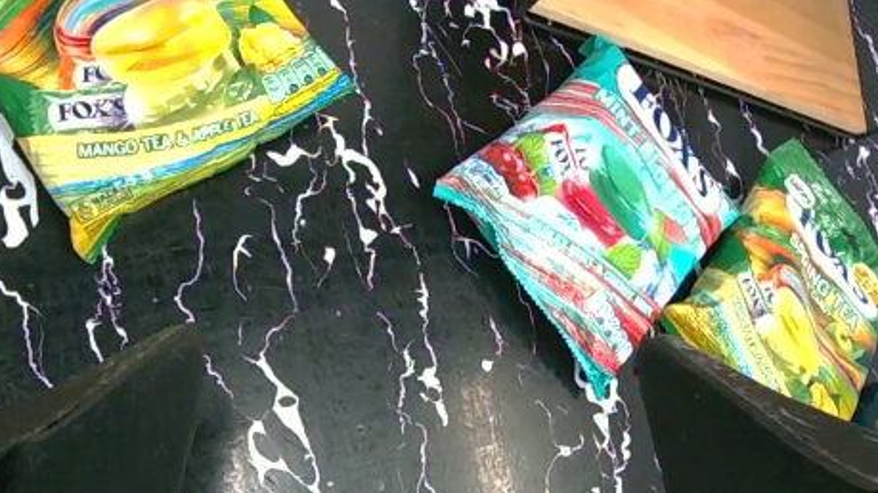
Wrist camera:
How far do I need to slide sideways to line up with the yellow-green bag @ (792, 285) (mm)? Around 204 mm right.
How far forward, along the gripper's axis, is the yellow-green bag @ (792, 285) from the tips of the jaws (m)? Roughly 0.177 m.
